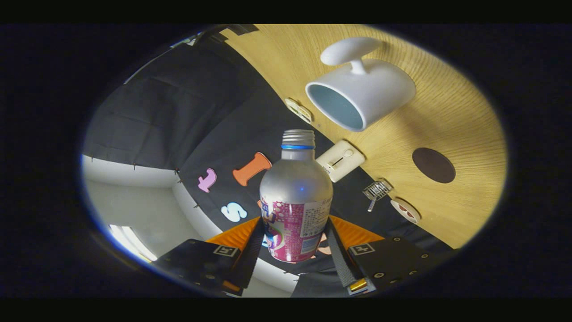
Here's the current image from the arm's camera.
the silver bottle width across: 5.8 centimeters.
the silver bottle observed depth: 10.1 centimeters.
